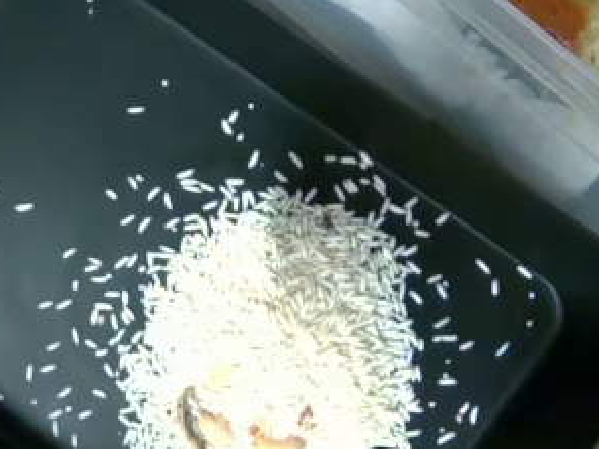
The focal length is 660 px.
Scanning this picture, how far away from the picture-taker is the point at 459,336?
0.844 ft

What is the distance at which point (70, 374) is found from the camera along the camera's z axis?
23.7 centimetres

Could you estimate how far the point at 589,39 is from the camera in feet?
0.840

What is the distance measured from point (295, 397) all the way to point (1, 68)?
16.7 centimetres

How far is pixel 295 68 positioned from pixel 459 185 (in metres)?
0.071

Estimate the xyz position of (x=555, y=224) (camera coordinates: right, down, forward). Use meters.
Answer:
(0.081, 0.000, 0.235)

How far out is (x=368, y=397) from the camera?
9.79 inches

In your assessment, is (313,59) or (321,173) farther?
(321,173)

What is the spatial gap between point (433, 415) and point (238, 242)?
9.6 centimetres

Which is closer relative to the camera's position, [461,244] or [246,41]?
[246,41]

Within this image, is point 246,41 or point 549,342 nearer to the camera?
point 246,41

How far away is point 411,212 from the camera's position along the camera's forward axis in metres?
0.257

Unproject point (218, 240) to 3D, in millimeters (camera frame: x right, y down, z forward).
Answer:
(-31, 6, 245)

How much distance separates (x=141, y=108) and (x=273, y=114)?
0.163ft

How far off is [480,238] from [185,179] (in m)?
0.111

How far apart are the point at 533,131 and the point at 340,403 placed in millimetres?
114

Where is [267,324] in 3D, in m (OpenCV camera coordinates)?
(-0.013, 0.037, 0.244)

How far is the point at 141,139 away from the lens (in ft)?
0.803

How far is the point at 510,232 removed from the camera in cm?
25.3

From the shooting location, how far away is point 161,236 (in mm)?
244

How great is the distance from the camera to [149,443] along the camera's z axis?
23.9 cm
